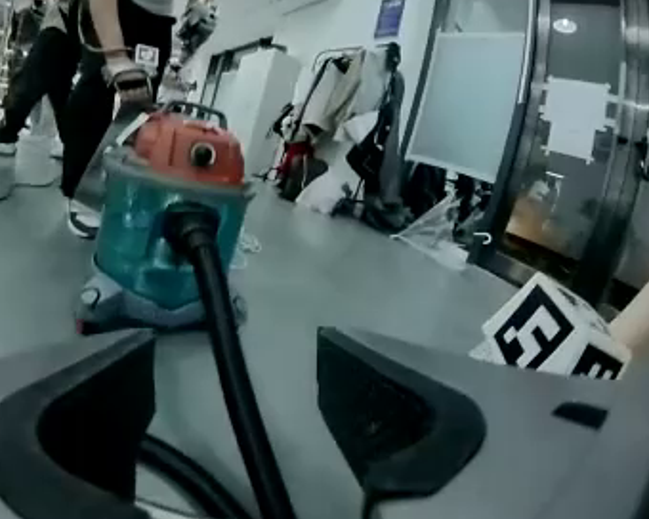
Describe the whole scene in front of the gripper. Two dark gripper jaws frame the bottom of a view across a smooth grey floor, where a canister machine with a red top and a teal body stands with a black hose attached. Behind it, a person in dark trousers is partly visible on the left, and clothes and bags hang on a rack by the wall. A glass door with papers on it and a white cube with black markings are on the right.
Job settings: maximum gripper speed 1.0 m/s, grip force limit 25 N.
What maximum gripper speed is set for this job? The maximum gripper speed is set to 1.0 m/s.
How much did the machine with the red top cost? The photo can't tell us that.
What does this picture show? It shows a gripper's view of an indoor room with a red and teal canister machine on the floor, a black hose, a person's legs and a rack of hanging clothes.
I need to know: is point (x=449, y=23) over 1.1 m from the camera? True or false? True
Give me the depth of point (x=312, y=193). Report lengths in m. 2.45 m
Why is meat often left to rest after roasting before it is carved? Resting helps the meat hold on to more of its juices when it is cut.
